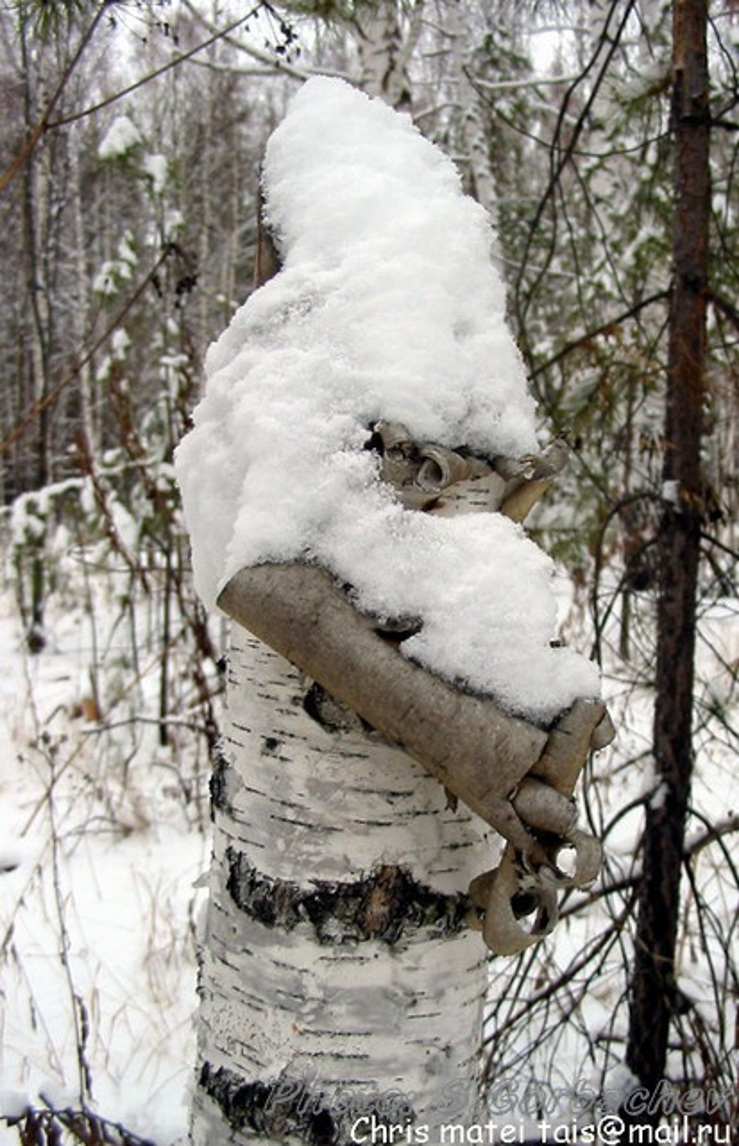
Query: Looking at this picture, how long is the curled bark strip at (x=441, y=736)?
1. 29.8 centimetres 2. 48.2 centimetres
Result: 1
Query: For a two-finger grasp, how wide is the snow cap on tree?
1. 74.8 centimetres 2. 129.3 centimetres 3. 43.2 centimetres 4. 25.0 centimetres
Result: 4
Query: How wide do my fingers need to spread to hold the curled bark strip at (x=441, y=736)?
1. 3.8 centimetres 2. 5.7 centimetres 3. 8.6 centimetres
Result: 2
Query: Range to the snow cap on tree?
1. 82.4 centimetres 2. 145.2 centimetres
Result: 1
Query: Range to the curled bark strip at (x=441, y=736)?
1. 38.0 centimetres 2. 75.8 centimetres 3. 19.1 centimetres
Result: 2
